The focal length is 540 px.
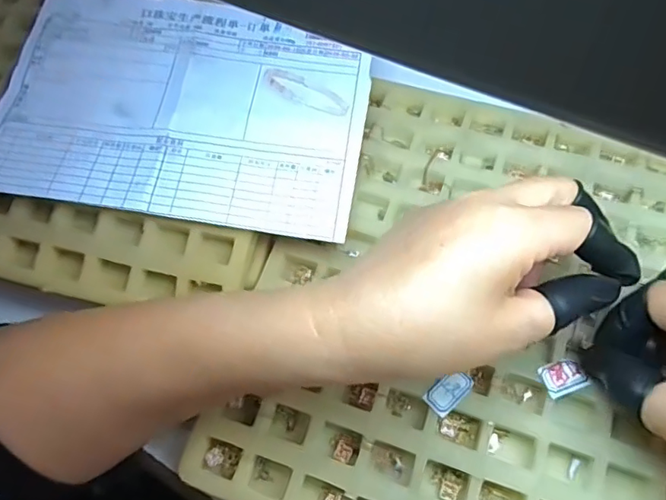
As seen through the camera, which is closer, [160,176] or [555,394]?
[555,394]

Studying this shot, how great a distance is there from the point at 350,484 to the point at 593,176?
0.714 feet

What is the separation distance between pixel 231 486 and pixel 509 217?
176 millimetres

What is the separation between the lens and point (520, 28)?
0.613 m

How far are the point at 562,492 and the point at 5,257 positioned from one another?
0.301 m

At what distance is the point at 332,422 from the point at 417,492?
0.052 meters

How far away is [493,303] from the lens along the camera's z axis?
19.9cm

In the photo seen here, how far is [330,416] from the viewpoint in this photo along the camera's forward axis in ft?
0.891

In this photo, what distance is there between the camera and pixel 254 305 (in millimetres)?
225

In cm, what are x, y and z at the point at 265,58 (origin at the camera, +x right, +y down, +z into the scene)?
(-4.1, -11.7, 33.2)

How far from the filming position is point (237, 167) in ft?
0.984

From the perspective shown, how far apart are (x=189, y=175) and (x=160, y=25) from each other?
0.363ft

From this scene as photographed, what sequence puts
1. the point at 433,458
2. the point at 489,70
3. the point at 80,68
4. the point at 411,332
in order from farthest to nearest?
the point at 489,70, the point at 80,68, the point at 433,458, the point at 411,332

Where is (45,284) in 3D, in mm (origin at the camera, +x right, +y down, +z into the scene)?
(-150, 18, 285)

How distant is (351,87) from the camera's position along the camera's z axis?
12.61 inches

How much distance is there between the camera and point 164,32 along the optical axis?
33.8 cm

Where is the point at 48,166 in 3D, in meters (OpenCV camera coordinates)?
(-0.154, -0.045, 0.296)

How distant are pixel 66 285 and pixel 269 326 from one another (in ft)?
0.441

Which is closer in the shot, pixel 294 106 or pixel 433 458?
pixel 433 458

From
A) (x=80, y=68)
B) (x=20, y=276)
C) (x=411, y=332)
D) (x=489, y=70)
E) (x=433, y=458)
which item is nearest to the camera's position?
(x=411, y=332)

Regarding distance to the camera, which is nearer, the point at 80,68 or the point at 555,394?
the point at 555,394

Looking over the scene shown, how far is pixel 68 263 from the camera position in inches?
11.54

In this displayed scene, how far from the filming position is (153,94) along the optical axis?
31.9cm
